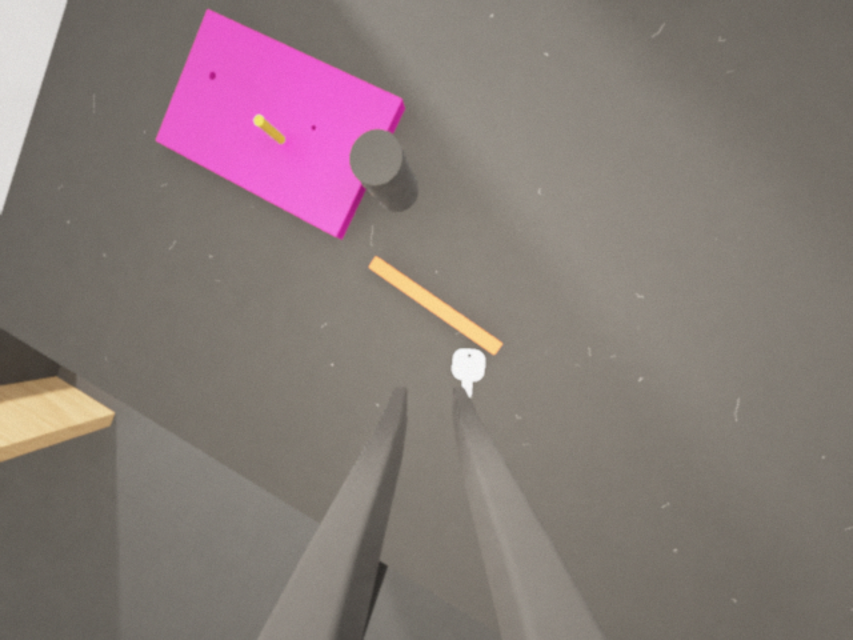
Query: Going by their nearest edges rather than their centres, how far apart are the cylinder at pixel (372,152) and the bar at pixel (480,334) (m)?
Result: 0.04
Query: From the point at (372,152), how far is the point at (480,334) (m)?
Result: 0.16
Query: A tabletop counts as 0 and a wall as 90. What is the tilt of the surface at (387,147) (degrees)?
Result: 0
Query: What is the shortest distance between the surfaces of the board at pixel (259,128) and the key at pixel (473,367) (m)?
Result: 0.14
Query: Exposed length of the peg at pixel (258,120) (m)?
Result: 0.03
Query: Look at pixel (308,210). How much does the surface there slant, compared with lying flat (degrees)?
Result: 0
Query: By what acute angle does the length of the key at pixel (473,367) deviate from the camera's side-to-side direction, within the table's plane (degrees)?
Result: 85
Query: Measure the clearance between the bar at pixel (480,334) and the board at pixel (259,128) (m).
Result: 0.04
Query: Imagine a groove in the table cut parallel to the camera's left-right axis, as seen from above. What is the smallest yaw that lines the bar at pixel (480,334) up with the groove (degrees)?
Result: 35
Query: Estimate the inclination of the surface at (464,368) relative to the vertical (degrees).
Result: 90
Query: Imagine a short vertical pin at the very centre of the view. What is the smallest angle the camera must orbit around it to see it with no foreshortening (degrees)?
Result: 81
